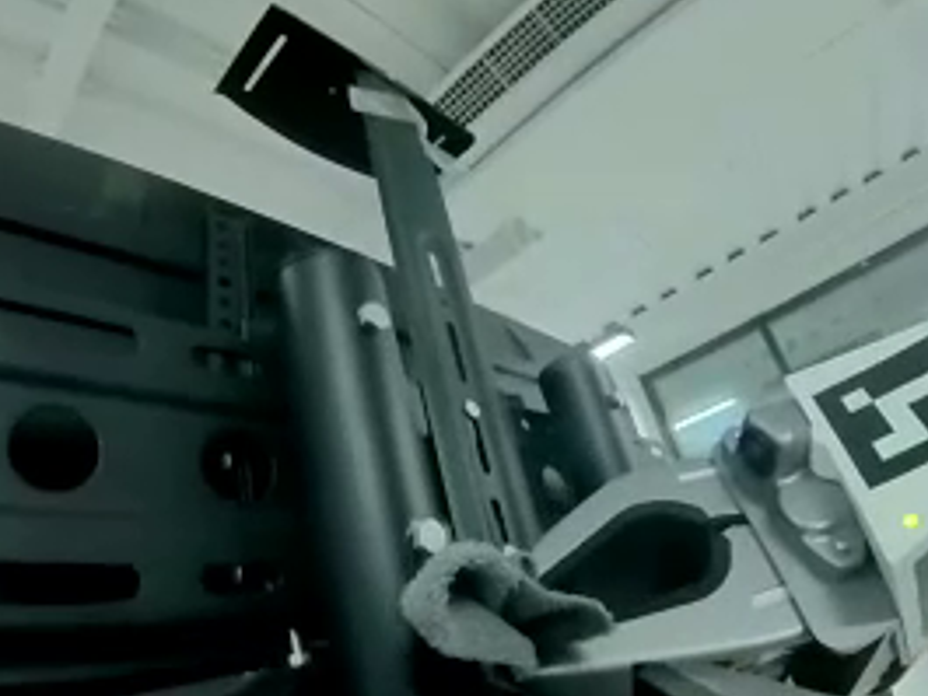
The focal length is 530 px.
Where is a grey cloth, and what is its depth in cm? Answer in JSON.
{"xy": [474, 599], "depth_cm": 16.2}
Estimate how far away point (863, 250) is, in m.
2.98
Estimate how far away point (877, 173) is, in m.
2.59
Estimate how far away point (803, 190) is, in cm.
266.4
